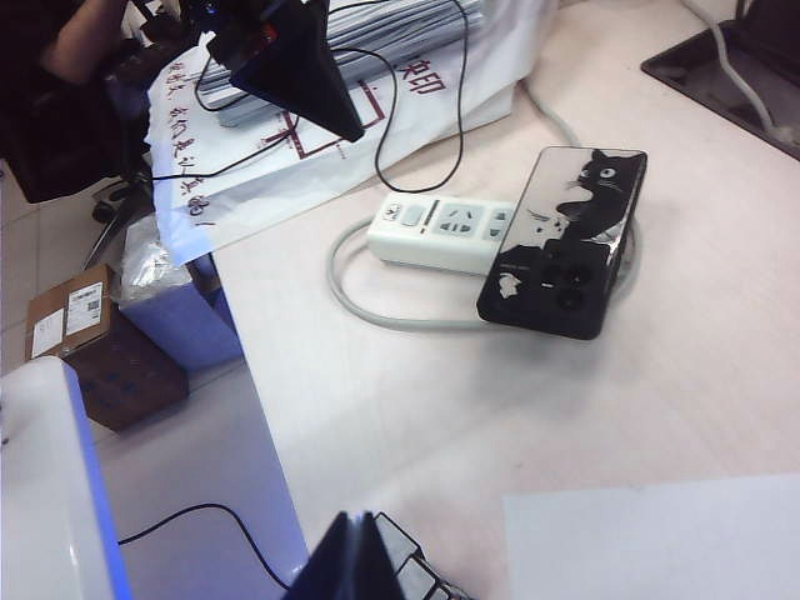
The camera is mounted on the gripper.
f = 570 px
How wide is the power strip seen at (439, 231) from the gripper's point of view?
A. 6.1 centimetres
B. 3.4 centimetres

A. 6.1 centimetres

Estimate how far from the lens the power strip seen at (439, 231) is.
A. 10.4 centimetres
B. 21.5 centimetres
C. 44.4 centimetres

C. 44.4 centimetres

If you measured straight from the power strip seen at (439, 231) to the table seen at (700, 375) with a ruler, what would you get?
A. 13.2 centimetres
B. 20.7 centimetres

B. 20.7 centimetres

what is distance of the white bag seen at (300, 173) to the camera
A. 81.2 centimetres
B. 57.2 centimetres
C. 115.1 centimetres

B. 57.2 centimetres

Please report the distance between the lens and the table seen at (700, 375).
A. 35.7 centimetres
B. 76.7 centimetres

A. 35.7 centimetres

